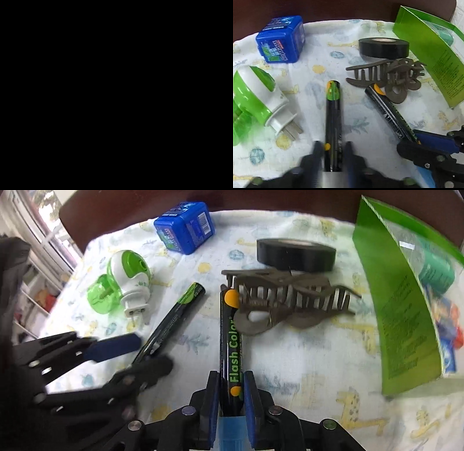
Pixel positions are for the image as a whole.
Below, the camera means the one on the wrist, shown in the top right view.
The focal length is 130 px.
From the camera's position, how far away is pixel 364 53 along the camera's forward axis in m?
0.17

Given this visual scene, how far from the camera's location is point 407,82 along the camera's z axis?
0.14m

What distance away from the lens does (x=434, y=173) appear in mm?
64

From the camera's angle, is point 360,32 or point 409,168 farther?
point 360,32

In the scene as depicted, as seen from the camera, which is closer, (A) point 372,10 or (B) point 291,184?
(B) point 291,184

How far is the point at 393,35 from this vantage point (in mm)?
258

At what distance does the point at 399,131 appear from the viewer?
0.402 ft

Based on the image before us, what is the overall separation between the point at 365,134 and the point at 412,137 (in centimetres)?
4.8

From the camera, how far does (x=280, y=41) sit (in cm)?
13.8

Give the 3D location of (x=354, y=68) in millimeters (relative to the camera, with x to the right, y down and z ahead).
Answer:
(7, -31, 159)

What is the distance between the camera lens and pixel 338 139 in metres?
0.11

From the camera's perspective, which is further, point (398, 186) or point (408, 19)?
point (408, 19)

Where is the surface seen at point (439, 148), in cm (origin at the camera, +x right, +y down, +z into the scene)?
(8.8, 4.6, 9.6)

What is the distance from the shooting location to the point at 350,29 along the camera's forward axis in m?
0.22

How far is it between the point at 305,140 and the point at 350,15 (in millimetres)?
220

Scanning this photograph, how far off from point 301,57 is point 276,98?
0.10 metres

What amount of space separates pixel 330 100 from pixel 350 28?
16.0cm
